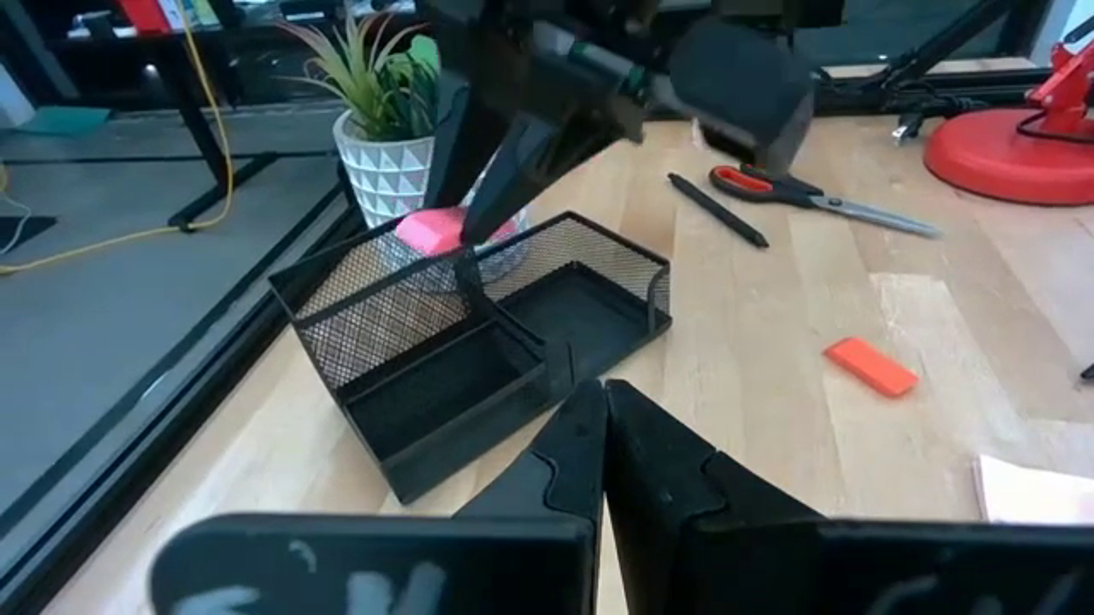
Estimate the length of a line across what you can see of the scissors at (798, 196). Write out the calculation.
Actual size ~ 19.4 cm
Opposite edges: (709, 172), (939, 234)
Size in pixels = sqrt((939 - 709)**2 + (234 - 172)**2) = 238 px
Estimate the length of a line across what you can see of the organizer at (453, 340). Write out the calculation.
Actual size ~ 21.0 cm
Opposite edges: (332, 395), (596, 224)
Size in pixels = sqrt((596 - 332)**2 + (395 - 224)**2) = 315 px
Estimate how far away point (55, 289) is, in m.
2.196
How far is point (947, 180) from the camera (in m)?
0.482
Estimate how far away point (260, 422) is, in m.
0.348
